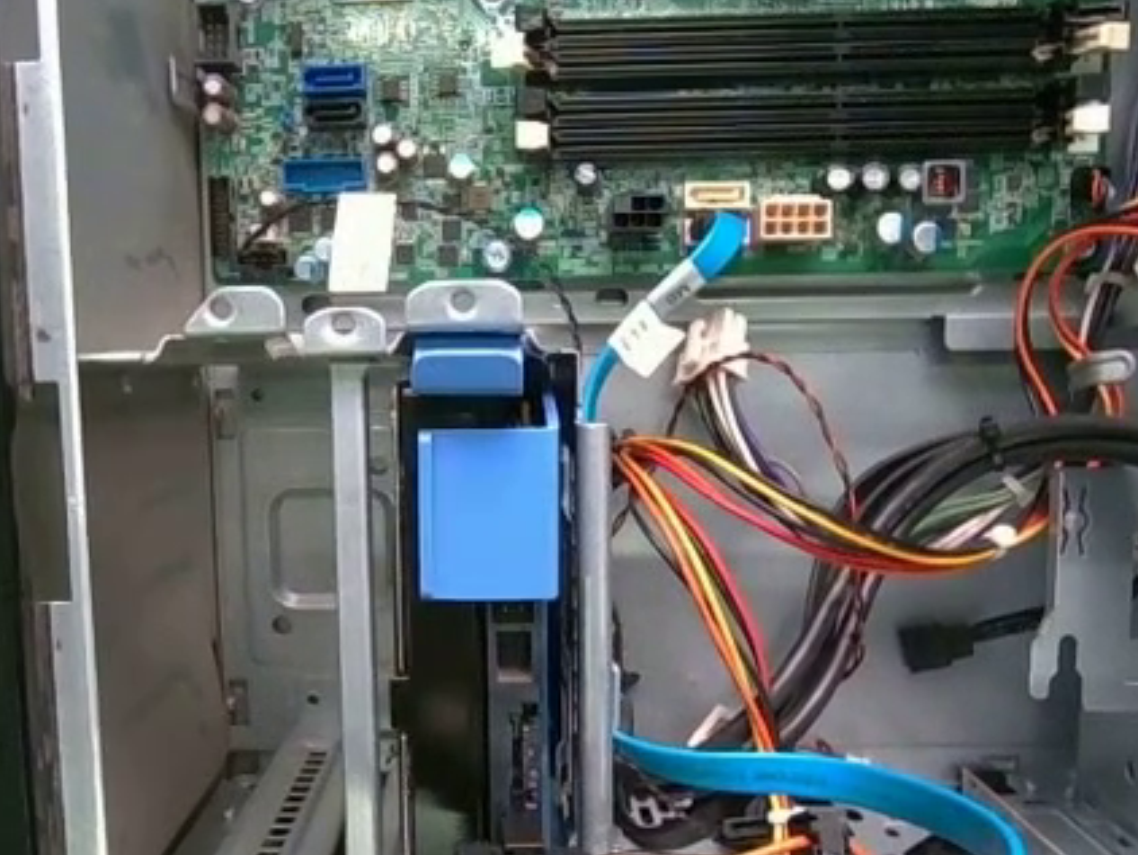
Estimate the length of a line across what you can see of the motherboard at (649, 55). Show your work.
Real size ≈ 23.5 cm
Opposite edges: (200, 55), (1104, 55)
Size in pixels = 1104 - 200 = 904 px
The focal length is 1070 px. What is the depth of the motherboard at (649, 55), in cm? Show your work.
Depth = focal length · real size / size in pixels = 1070 · 23.5 / 904 = 27.8 cm
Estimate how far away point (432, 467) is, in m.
0.158
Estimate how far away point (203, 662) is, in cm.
29.5
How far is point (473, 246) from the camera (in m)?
0.293
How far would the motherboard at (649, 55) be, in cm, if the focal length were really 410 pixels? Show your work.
Depth = focal length · real size / size in pixels = 410 · 23.5 / 904 = 10.7 cm
